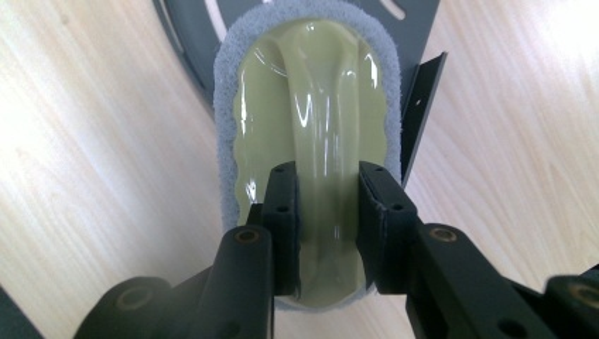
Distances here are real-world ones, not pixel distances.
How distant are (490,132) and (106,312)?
0.287 meters

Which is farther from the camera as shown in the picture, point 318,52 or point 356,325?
point 356,325

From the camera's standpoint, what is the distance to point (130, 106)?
0.733ft

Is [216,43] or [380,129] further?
[216,43]

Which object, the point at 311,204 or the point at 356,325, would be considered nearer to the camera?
the point at 311,204

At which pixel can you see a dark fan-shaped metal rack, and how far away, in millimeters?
(191, 28), 220 millimeters

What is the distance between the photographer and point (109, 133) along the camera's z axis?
22.4 cm

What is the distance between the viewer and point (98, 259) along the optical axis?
0.236m

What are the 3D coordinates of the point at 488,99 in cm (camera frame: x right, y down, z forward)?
(15.7, -5.9, 25.2)

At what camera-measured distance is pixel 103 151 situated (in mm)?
225

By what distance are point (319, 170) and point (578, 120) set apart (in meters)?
0.293

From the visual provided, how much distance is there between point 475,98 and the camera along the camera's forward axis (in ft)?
0.822

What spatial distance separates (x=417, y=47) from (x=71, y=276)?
323 millimetres

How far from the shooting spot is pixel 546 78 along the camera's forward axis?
0.254 meters

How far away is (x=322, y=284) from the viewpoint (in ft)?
0.316

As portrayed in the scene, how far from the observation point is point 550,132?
26.1 centimetres

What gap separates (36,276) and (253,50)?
0.846ft

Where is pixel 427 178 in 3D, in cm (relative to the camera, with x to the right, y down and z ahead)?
(10.8, 0.7, 25.6)
